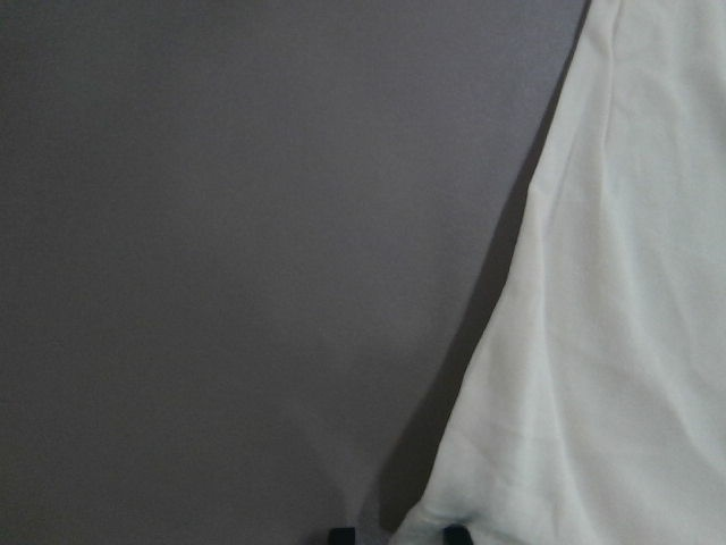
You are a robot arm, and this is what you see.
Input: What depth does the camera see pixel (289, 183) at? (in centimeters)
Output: 15.7 centimeters.
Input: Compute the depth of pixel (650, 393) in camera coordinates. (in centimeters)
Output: 17.2 centimeters.
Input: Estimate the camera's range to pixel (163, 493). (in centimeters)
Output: 14.7 centimeters.
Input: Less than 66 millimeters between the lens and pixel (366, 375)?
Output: No.
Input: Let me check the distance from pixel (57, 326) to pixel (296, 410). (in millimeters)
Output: 70 millimeters.
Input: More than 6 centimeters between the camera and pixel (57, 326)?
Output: Yes.
